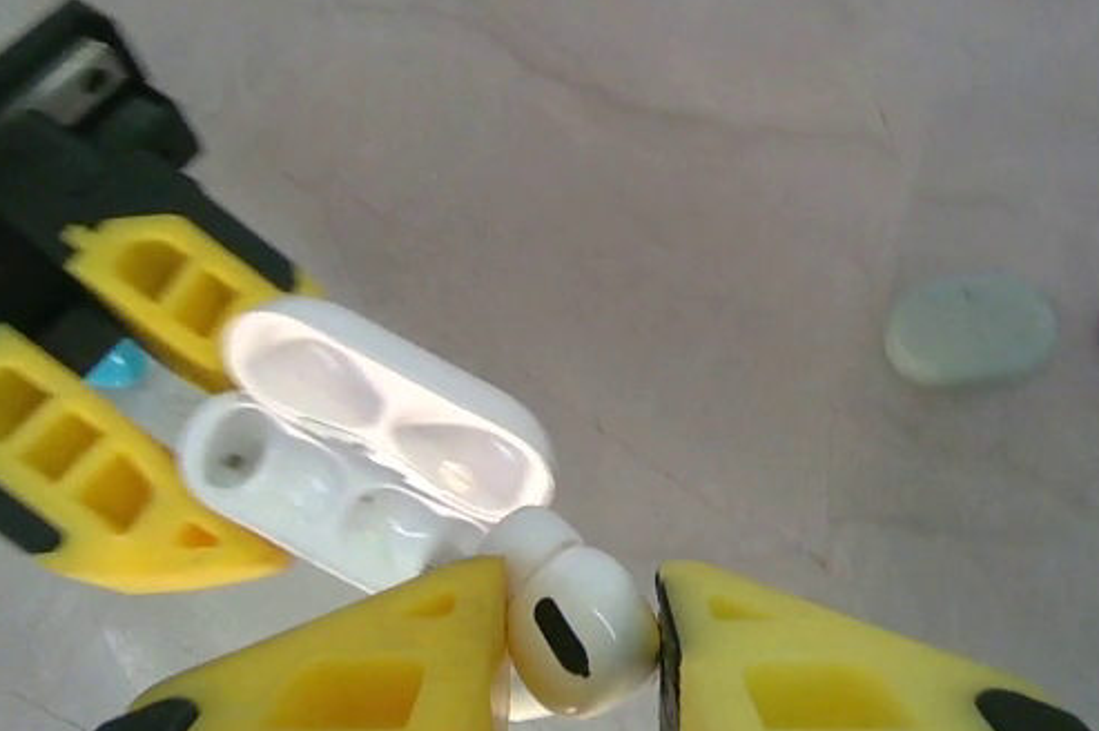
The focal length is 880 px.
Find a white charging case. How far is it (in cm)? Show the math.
Location: (360, 451)
Endpoints: (310, 560), (422, 349)
Apparent size = √((422 − 310)² + (560 − 349)²) = 239 px
Real size ≈ 4.2 cm
Depth = focal length × real size / apparent size = 880 × 4.2 / 239 = 15.5 cm
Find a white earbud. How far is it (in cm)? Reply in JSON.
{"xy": [582, 631], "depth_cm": 8.3}
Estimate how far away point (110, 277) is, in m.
0.153
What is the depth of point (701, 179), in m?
0.391
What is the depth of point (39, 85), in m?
0.168
